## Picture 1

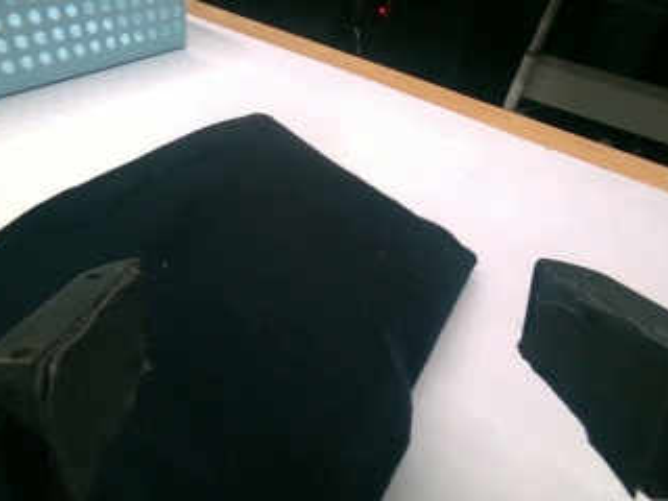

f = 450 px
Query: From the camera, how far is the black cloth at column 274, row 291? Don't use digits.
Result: twenty-one centimetres
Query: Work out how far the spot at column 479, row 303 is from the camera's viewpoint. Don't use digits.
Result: twenty-five centimetres
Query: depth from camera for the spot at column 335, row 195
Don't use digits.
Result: twenty-seven centimetres
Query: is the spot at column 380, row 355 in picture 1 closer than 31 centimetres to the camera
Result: yep
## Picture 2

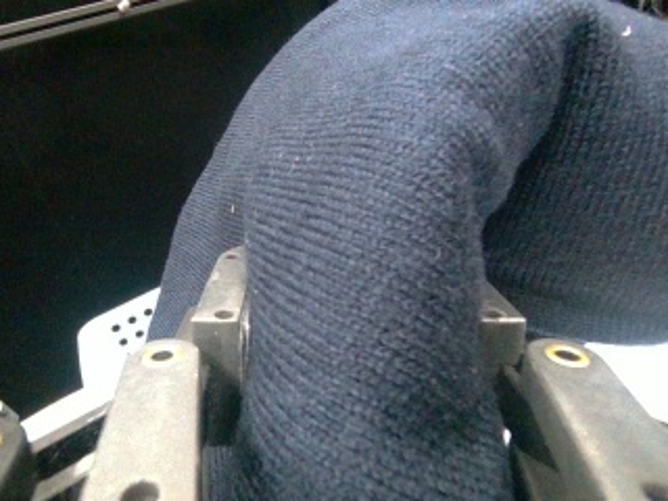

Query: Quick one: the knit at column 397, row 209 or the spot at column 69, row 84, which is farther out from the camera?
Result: the spot at column 69, row 84
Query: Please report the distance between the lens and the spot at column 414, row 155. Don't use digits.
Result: seven centimetres
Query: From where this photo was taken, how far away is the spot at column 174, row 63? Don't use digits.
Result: ninety-nine centimetres
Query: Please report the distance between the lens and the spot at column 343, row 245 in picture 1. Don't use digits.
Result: twenty-four centimetres
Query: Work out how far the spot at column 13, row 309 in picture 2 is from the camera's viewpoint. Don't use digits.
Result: one hundred centimetres
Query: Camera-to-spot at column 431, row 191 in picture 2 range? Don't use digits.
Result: seven centimetres
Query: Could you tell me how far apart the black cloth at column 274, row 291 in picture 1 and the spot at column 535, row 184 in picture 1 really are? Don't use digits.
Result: twenty-four centimetres
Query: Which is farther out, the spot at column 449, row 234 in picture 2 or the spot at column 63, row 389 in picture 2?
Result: the spot at column 63, row 389 in picture 2
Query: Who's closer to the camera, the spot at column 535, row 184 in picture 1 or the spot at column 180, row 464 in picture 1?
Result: the spot at column 180, row 464 in picture 1
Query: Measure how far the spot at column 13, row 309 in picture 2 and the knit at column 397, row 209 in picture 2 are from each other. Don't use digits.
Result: one hundred twenty-one centimetres
